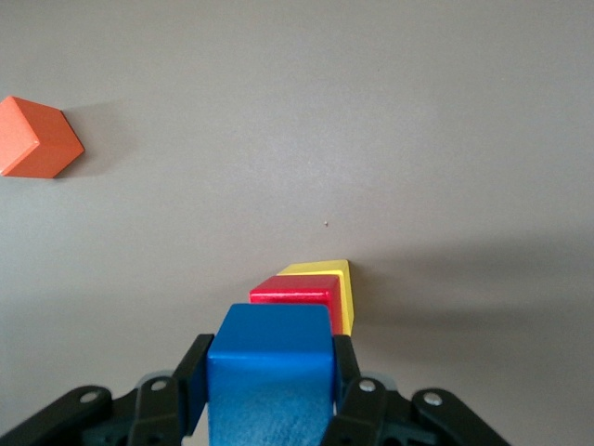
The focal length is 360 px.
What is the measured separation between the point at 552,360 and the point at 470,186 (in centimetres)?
14.6

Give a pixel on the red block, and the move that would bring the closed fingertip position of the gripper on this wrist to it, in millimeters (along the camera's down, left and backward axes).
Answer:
[299, 290], offset (-22, -11, -42)

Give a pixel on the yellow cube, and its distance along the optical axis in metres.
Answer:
[346,300], 0.258 metres

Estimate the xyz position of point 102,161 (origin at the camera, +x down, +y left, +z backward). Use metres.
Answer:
(-0.060, 0.186, -0.338)

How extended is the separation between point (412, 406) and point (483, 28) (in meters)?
0.274

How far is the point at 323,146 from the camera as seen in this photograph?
29.3cm

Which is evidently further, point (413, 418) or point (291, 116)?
point (291, 116)

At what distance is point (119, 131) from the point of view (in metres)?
0.332

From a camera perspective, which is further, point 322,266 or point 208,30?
point 208,30

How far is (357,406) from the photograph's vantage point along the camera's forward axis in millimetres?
105

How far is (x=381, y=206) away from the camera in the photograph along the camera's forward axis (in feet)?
0.942

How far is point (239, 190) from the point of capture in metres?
0.311

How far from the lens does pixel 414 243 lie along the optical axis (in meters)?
0.284

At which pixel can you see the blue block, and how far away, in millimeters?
[269, 371], 141 millimeters

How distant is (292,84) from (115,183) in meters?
0.189

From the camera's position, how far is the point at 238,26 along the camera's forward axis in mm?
302

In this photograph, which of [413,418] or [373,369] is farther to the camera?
[373,369]

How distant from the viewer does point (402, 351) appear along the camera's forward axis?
0.292 metres

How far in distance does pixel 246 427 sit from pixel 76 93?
34.2 centimetres

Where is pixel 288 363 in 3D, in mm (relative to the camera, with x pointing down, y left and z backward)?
(55, 4, -141)
